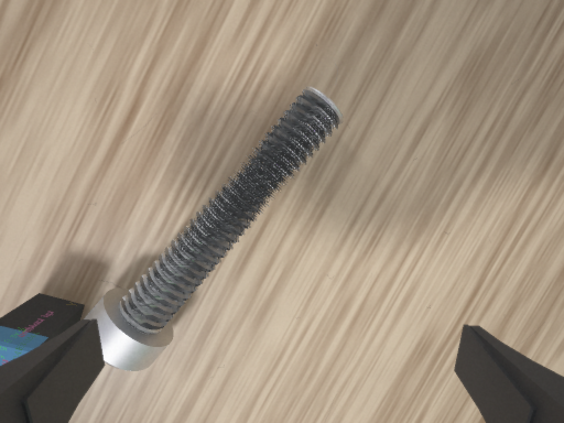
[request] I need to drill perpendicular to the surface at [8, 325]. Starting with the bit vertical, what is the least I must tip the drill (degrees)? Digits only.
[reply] 90
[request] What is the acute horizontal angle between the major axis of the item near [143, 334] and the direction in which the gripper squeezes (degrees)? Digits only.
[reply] 49
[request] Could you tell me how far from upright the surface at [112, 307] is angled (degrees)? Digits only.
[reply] 1
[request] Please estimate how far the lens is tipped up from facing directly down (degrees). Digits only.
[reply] 10
